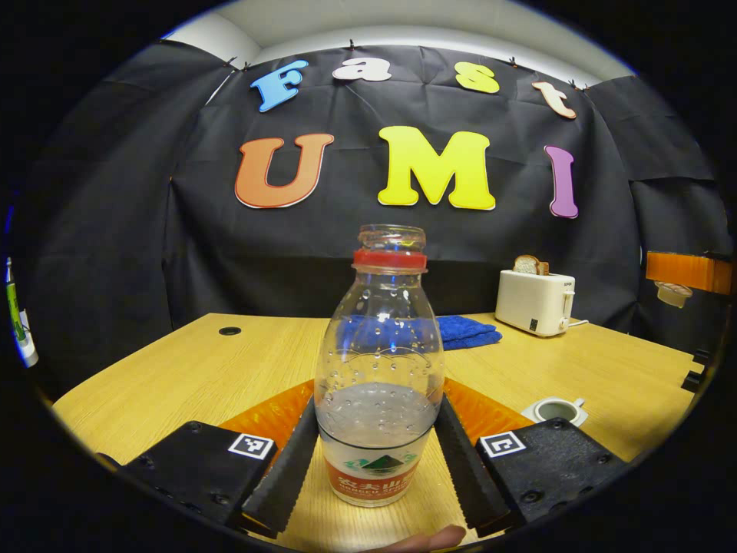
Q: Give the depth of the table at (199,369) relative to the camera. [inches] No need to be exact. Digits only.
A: 12
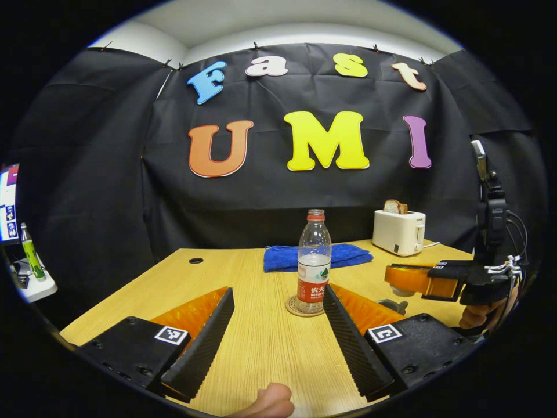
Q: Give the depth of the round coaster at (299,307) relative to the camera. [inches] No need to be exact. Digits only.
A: 12
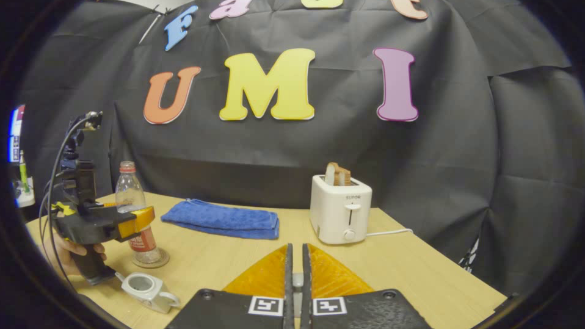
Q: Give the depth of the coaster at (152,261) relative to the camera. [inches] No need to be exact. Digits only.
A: 10
